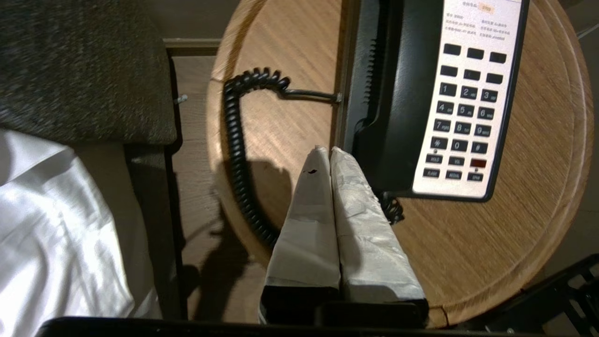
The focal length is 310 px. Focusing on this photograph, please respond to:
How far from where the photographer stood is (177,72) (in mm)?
784

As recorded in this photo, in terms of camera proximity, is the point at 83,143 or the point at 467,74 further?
the point at 83,143

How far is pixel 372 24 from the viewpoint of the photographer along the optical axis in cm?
23.4

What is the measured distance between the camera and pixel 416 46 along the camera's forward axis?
0.23 metres

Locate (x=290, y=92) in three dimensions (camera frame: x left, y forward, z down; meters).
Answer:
(0.009, 0.272, -0.071)

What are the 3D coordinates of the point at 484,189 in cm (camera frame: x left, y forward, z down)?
(-16.7, 27.6, 1.6)

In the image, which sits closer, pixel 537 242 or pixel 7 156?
pixel 7 156

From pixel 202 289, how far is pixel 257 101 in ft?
2.48

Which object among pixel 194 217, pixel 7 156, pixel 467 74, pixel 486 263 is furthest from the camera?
pixel 194 217

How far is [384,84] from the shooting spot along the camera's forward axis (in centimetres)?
23.3

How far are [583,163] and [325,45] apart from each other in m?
0.31

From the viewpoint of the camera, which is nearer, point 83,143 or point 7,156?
point 7,156

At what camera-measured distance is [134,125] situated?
1.431 ft

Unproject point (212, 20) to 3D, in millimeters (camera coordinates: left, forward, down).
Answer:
(182, 625, -313)

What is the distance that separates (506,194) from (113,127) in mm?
458

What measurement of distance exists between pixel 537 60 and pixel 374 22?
0.21 m

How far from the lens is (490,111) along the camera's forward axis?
0.842 feet

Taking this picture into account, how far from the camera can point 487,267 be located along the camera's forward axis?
322 mm

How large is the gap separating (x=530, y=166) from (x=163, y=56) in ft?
2.15

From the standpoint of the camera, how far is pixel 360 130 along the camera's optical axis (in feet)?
0.80

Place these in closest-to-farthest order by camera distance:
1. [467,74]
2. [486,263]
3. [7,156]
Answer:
[7,156], [467,74], [486,263]

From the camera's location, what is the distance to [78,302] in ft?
0.90

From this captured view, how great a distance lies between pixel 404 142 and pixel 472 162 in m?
0.08
